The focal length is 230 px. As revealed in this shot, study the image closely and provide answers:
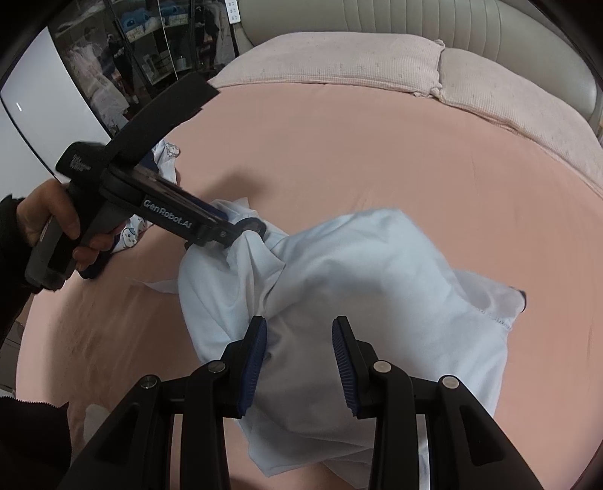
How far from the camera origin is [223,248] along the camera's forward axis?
0.568 feet

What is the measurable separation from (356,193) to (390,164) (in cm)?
6.9

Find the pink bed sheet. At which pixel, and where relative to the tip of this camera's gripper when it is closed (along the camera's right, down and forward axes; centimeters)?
[377,150], offset (10.0, -18.5, 14.6)

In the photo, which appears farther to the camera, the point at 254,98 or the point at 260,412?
the point at 254,98

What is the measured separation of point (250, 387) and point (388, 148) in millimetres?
314

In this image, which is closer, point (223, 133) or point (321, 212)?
point (321, 212)

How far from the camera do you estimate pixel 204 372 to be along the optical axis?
7.2 cm

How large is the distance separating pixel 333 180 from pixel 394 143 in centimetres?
11.7

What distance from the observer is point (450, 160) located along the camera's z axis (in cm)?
24.9

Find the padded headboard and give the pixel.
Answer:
[377,19]

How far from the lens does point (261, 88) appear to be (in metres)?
0.46

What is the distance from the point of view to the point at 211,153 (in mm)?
343

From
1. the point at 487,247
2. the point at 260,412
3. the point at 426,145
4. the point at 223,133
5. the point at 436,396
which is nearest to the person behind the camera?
the point at 436,396

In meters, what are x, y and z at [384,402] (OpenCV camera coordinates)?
(0.026, 0.044, 0.060)

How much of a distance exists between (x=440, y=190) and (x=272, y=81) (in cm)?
50.4

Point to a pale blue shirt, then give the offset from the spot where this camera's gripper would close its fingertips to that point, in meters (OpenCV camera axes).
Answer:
(377, 286), offset (0.051, -0.020, 0.026)

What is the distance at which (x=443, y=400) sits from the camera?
5.8 cm

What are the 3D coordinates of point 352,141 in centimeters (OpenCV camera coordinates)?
(7.2, -16.9, 29.2)

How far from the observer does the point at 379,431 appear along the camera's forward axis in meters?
0.05

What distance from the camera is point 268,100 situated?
1.350ft
